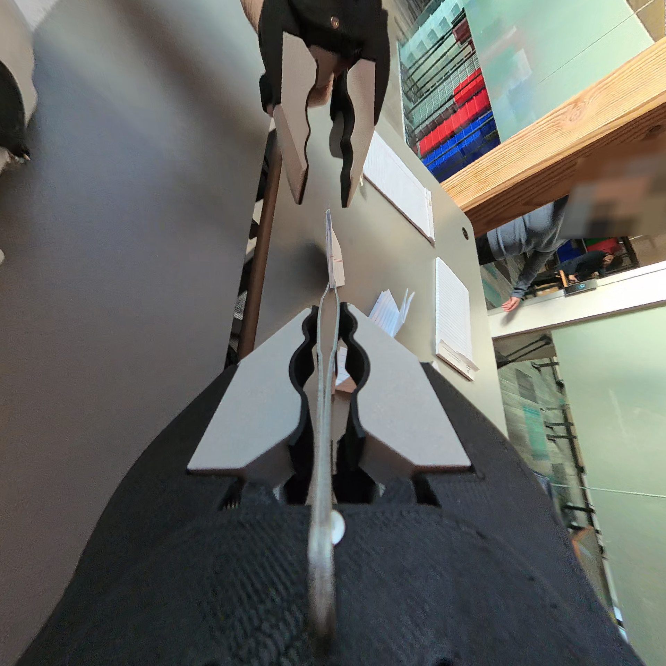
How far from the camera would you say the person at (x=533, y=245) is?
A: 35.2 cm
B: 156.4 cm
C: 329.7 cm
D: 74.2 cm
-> B
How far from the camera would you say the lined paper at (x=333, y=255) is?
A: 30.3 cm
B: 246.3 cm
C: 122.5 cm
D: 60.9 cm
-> A
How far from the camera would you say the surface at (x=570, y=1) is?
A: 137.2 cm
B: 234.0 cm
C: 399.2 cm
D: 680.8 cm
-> B
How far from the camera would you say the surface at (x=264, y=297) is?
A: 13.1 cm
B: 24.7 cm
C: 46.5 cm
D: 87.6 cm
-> B
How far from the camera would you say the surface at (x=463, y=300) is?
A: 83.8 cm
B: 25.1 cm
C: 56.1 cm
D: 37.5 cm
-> C
